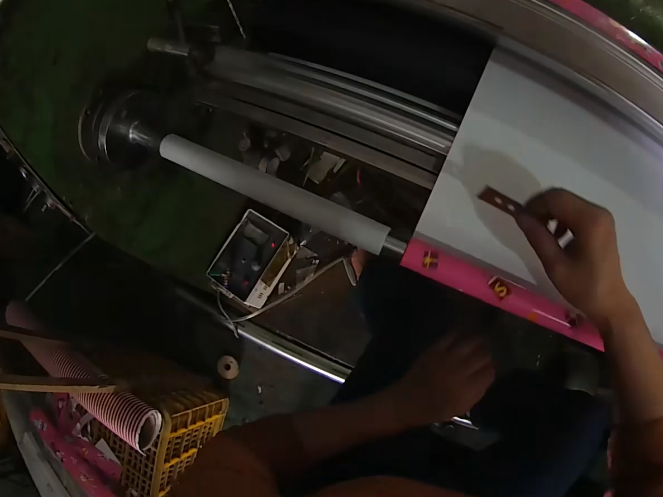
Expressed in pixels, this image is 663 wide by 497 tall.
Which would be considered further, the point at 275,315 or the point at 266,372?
the point at 266,372

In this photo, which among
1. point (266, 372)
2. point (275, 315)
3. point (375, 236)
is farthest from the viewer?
point (266, 372)

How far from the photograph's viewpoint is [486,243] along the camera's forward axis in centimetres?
32.1

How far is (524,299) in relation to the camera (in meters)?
0.285

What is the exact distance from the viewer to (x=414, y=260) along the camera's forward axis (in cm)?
30.5

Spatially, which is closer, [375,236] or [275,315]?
[375,236]

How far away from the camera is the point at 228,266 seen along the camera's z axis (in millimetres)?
873

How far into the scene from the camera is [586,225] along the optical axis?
0.659 ft

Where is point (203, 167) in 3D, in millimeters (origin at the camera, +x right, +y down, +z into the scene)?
(-148, -89, 363)

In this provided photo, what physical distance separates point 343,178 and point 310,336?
47.5 cm

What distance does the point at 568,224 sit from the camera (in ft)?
0.701

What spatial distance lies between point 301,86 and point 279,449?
1.419 ft

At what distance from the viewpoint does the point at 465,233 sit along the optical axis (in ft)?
1.073

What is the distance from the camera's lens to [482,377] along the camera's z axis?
1.042 ft

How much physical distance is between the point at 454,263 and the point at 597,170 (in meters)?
0.249

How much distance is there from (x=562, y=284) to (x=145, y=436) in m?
0.828

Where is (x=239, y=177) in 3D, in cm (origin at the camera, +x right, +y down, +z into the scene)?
(-10.1, -7.5, 35.6)

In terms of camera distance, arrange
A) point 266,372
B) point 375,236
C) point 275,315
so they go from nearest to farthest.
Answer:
point 375,236
point 275,315
point 266,372

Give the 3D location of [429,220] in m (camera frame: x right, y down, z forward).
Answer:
(0.099, -0.028, 0.336)

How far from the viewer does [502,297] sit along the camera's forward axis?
0.940 feet

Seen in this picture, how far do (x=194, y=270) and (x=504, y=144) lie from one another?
0.741 m

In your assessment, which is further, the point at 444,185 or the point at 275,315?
the point at 275,315

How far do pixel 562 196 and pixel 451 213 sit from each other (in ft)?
0.414
